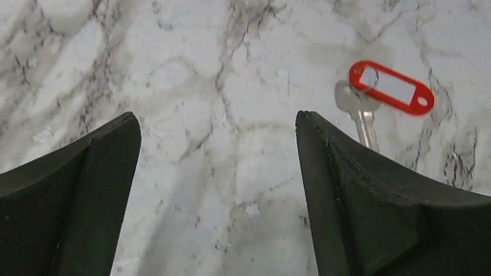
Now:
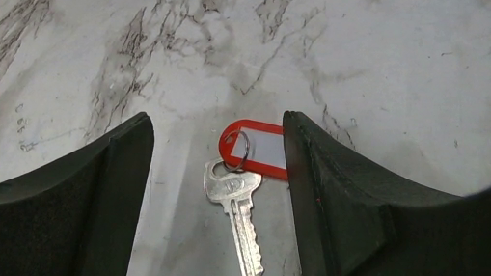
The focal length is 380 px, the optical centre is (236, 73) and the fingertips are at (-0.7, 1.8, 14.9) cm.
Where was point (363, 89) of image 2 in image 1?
[459, 66]
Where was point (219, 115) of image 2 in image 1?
[347, 51]
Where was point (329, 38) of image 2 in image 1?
[436, 24]
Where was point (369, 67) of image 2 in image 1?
[465, 53]
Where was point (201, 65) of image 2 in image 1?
[330, 10]
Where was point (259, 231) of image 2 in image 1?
[377, 134]
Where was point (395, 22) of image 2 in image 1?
[487, 29]
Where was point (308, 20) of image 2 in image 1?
[420, 6]
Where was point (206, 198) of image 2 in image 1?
[336, 105]
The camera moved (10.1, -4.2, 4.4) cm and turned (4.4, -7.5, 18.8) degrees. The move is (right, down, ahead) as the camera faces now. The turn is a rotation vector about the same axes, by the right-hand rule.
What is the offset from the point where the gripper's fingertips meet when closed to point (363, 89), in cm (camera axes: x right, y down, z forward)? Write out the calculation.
Same point in image 1: (459, 66)
Lens distortion: small
Without the rotation = (459, 66) rotated by (-4.4, 7.5, -18.8) degrees = (518, 9)
Disparity in x = 518 − 363 = 155 px
Pixels from centre = 518 − 236 = 282 px
Depth = (focal length × move right − pixels from centre × move ahead) ÷ disparity = (380 × 10.1 − 282 × 4.4) ÷ 155 = (3838 − 1240.8) ÷ 155 = 2597.2 ÷ 155 = 16.8 cm
Right of the camera = (x − centre x) × depth ÷ focal length = (363 − 236) × 16.8 ÷ 380 = 5.6 cm
Down from the camera = (y − centre y) × depth ÷ focal length = (89 − 73) × 16.8 ÷ 380 = 0.7 cm
From the fingertips = (right, down, depth) − fingertips = (5.6, 0.7, 16.8) − (-0.7, 1.8, 14.9) = (6.3, -1.1, 1.9) cm
Would closing now pinch that exact spot? no
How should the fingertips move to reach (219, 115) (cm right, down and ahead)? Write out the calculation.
Same point in image 1: (347, 51)
Lens distortion: small
Without the rotation = (347, 51) rotated by (-4.4, 7.5, -18.8) degrees = (393, 35)
Disparity in x = 393 − 219 = 174 px
Pixels from centre = 393 − 236 = 157 px
Depth = (focal length × move right − pixels from centre × move ahead) ÷ disparity = (380 × 10.1 − 157 × 4.4) ÷ 174 = (3838 − 690.8) ÷ 174 = 3147.2 ÷ 174 = 18.1 cm
Right of the camera = (x − centre x) × depth ÷ focal length = (219 − 236) × 18.1 ÷ 380 = -0.8 cm
Down from the camera = (y − centre y) × depth ÷ focal length = (115 − 73) × 18.1 ÷ 380 = 2.0 cm
From the fingertips = (right, down, depth) − fingertips = (-0.8, 2.0, 18.1) − (-0.7, 1.8, 14.9) = (-0.1, 0.2, 3.2) cm
Would closing now pinch that exact spot? no
